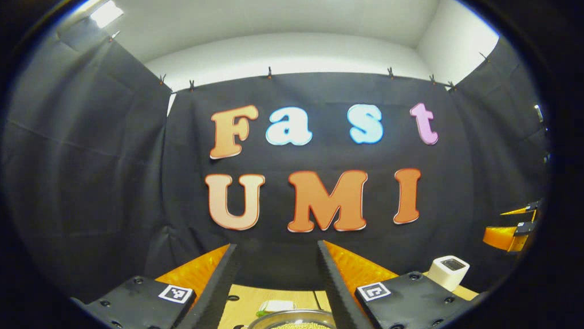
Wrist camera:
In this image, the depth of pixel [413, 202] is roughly 0.740 m.
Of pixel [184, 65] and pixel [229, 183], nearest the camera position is pixel [229, 183].
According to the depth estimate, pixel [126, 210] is 0.545 m from the camera.
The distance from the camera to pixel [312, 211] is 0.791 m.
